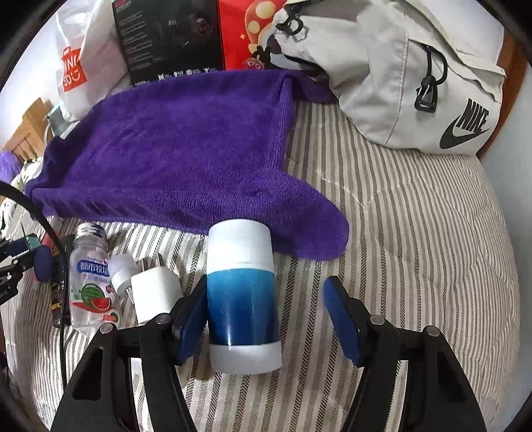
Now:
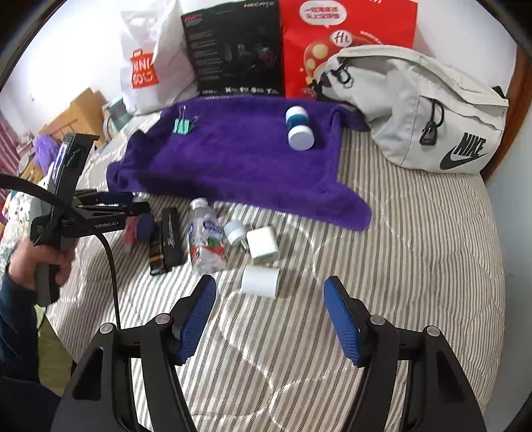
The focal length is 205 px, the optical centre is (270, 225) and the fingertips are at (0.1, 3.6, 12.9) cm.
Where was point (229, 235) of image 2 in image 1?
[112, 280]
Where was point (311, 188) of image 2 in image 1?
[235, 189]
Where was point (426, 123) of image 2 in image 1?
[421, 79]
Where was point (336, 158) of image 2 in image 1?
[285, 137]
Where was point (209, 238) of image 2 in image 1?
[86, 287]
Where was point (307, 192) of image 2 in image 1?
[228, 197]
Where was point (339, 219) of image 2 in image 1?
[292, 243]
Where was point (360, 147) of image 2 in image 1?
[324, 123]
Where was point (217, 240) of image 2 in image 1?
[100, 288]
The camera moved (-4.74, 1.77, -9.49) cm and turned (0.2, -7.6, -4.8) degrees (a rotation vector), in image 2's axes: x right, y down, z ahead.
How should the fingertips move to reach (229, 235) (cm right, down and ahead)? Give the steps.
Match in image 1: (112, 280)
Lens distortion: too large to triangulate
Estimated depth ≈ 20.8 cm
Right of the camera = (x - centre x) * depth / focal length = (229 - 270) * 20.8 / 205 = -4.2 cm
Down from the camera = (y - centre y) * depth / focal length = (235 - 225) * 20.8 / 205 = 1.0 cm
From the fingertips = (right, down, depth) - fingertips = (-4.2, 1.0, 20.8) - (0.1, 3.6, 12.9) = (-4.3, -2.6, 7.9) cm
Is that point where the fingertips would close? no
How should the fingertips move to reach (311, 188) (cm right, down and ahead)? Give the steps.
Match in image 1: (235, 189)
Lens distortion: small
With the camera's turn undone = (235, 189) rotated by (-0.2, 7.6, 4.8) degrees = (266, 189)
Disparity in x = 266 - 311 = -45 px
Pixels from centre = 266 - 270 = -4 px
Depth = (focal length * move right - pixels from centre * move ahead) / disparity = (205 * (-4.74) - (-4) * (-9.49)) / (-45) = (-971.7 - 37.96) / (-45) = -1009.66 / (-45) = 22.4 cm
Right of the camera ≈ 4.6 cm
Down from the camera ≈ -4.2 cm
From the fingertips = (right, down, depth) - fingertips = (4.6, -4.2, 22.4) - (0.1, 3.6, 12.9) = (4.5, -7.8, 9.5) cm
Is that point where the fingertips would close? no
